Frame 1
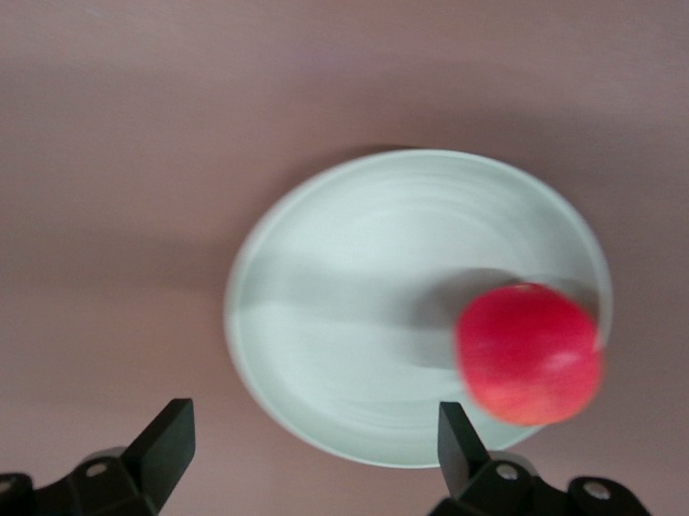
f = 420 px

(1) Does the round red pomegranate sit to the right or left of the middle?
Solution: Right.
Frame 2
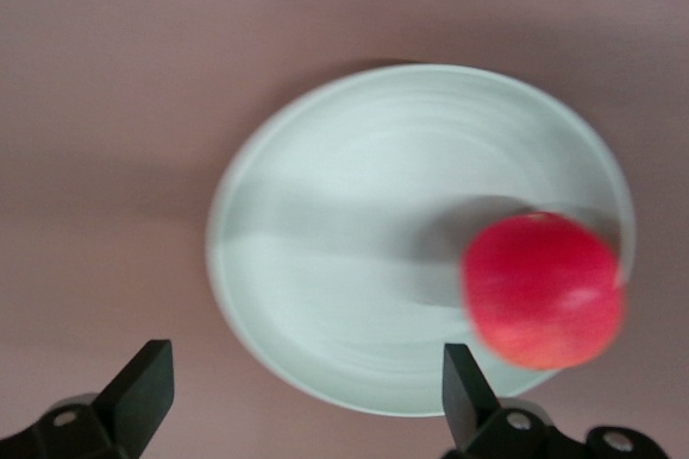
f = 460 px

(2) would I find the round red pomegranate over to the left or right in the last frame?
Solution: Right.
